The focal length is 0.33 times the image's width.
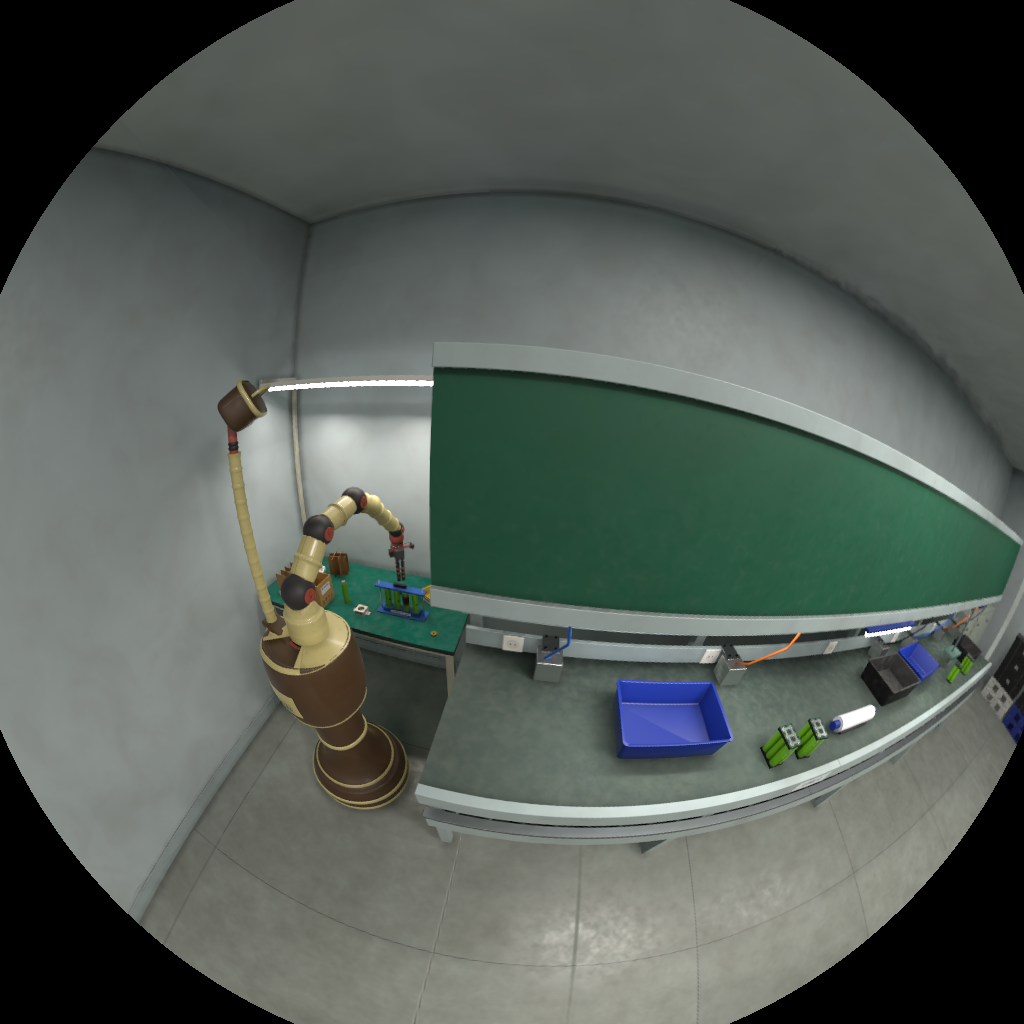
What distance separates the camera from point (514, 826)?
29.99 inches

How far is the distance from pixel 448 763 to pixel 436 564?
2.170ft

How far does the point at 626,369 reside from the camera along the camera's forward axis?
1.801ft

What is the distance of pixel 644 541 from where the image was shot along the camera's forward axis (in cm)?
67.8

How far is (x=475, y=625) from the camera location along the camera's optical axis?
1.38m

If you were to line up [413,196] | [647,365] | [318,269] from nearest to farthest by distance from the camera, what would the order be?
[647,365] < [413,196] < [318,269]

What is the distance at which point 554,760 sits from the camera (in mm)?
863

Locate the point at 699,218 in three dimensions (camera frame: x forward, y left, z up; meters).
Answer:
(1.035, -0.947, 1.482)

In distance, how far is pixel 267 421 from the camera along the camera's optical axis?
58.33 inches

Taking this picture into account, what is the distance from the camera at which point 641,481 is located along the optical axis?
2.080 ft

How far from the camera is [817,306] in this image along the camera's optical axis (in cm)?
107.9

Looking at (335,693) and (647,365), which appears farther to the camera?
(335,693)

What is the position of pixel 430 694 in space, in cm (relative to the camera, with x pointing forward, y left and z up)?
(199.6, 55.2, -123.7)

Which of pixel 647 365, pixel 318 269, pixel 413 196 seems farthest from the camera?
pixel 318 269

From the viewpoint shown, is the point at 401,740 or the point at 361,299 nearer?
the point at 361,299

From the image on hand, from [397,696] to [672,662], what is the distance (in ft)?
5.65

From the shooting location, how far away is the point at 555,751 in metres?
0.90

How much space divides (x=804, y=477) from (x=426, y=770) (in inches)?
51.26

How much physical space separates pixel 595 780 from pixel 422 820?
1093 mm

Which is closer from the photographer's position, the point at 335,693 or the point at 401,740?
the point at 335,693

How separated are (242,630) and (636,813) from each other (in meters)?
2.04

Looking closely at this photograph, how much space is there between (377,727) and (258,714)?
0.85m

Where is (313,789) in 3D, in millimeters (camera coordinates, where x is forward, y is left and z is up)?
(1152, 1086, -1518)
